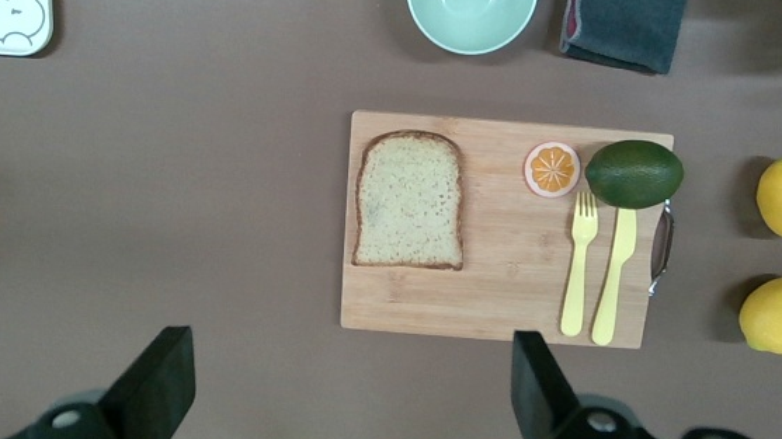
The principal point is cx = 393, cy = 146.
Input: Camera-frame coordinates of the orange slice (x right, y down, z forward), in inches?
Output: (6.3, 0.7, 21.8)
